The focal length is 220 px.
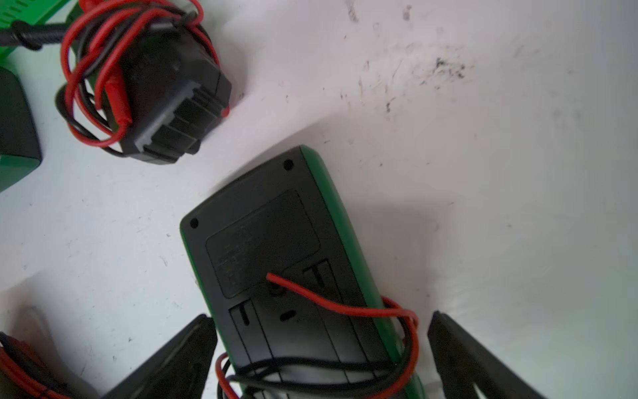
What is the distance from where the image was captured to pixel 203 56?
117mm

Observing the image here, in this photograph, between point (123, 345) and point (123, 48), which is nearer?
point (123, 48)

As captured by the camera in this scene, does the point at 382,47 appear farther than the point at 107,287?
No

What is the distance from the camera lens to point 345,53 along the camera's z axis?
13.2 cm

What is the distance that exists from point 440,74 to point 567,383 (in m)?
0.158

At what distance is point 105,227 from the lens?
0.167 metres

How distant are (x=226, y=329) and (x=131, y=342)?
0.108 metres

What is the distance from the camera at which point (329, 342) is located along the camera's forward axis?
0.103 meters

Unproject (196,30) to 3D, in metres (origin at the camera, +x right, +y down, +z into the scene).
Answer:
(-0.070, -0.088, 0.126)

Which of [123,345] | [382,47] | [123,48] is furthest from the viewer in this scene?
[123,345]

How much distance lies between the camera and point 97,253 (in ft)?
0.552

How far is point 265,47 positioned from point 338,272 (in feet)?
0.440

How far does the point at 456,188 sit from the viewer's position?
0.120 meters

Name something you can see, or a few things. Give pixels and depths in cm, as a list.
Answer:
- small black meter [165,96]: 11.1 cm
- test leads [380,313]: 9.9 cm

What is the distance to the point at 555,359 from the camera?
110mm

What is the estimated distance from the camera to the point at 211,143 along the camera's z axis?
0.149m

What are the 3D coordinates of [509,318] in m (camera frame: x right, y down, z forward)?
(0.097, 0.058, 0.114)

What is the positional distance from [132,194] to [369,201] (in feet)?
0.551
